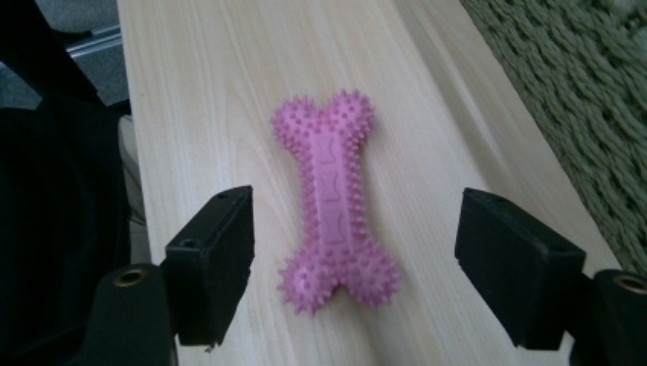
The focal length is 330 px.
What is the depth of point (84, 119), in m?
0.317
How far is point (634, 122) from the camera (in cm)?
13.7
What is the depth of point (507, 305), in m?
0.078
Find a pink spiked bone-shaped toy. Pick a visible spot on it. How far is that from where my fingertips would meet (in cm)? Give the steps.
Where the fingertips would meet: pixel (349, 202), depth ≈ 11.2 cm
Pink spiked bone-shaped toy: pixel (341, 258), depth ≈ 15.4 cm
Forward = object depth − fingertip depth = 15.4 − 11.2 = 4.2 cm
Right of the fingertips ≈ 0.0 cm
Down from the fingertips ≈ 2.8 cm
Distance = √(forward² + right² + down²) = √(4.2² + 0.0² + 2.8²) = 5.0 cm
